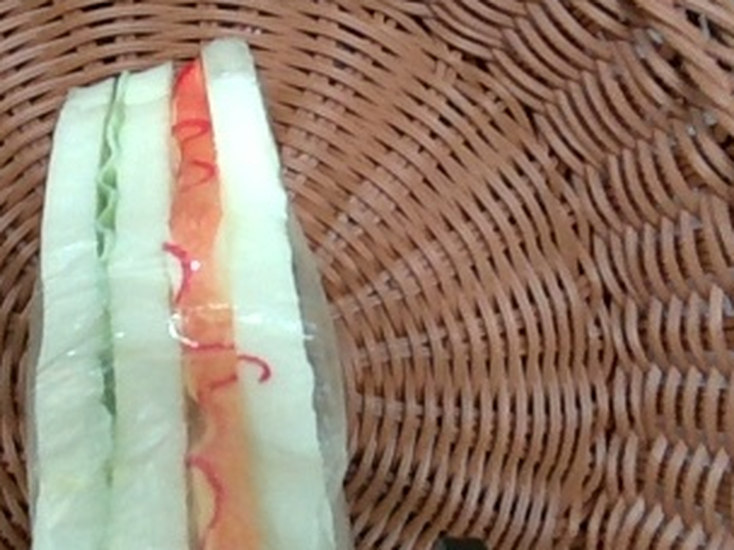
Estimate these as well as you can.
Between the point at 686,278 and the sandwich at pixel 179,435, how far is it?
Around 13.6 centimeters, point to point.
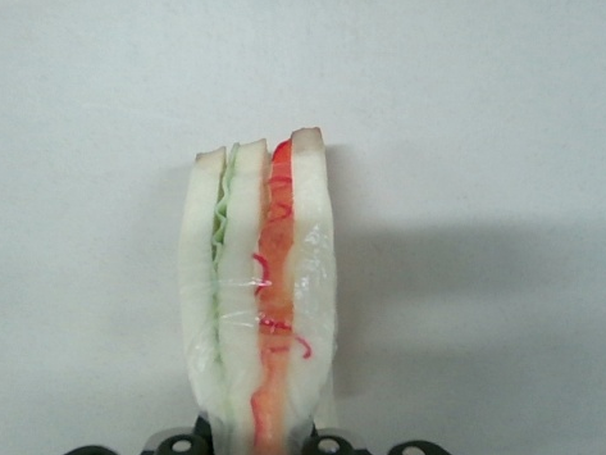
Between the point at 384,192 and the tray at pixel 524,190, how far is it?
Around 5.9 centimeters, point to point.
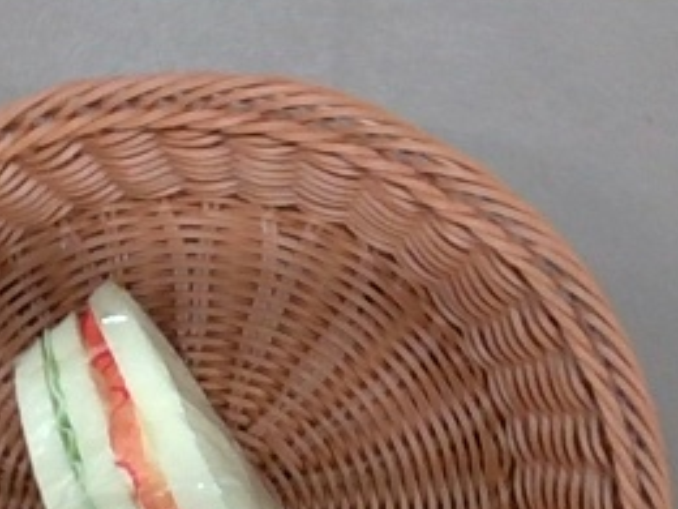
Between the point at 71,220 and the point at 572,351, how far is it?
Around 16.3 centimeters, point to point.
